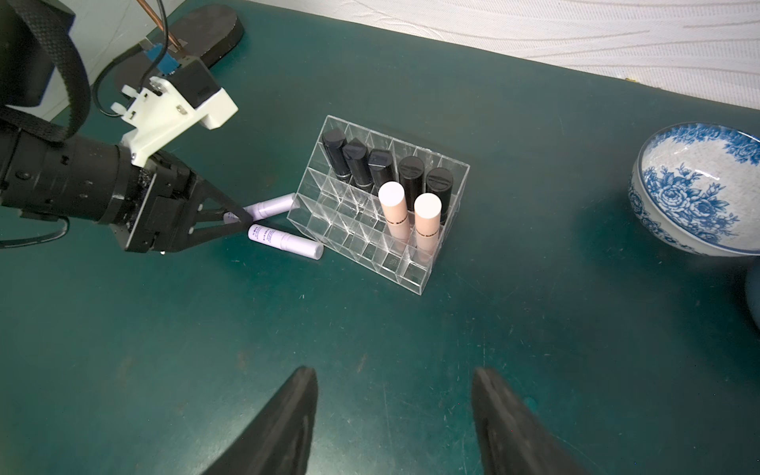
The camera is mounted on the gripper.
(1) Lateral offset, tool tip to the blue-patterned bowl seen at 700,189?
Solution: Right 11.6 in.
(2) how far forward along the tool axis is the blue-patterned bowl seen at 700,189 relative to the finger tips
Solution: About 7.2 in.
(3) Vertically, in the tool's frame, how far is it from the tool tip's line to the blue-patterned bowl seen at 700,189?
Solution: Up 0.4 in.
